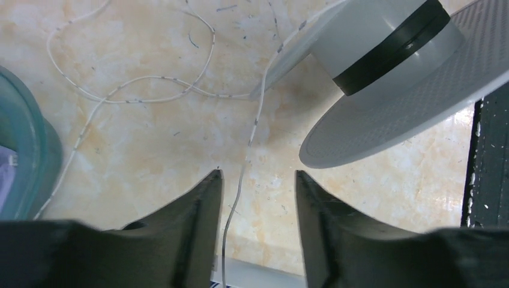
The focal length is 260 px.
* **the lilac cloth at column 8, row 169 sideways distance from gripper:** Left by 226 millimetres.
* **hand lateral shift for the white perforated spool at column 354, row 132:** Right by 59 millimetres.
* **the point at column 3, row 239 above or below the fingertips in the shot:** Below.
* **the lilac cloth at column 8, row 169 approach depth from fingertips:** 49 millimetres.
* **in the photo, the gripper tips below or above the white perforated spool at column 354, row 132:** Below.
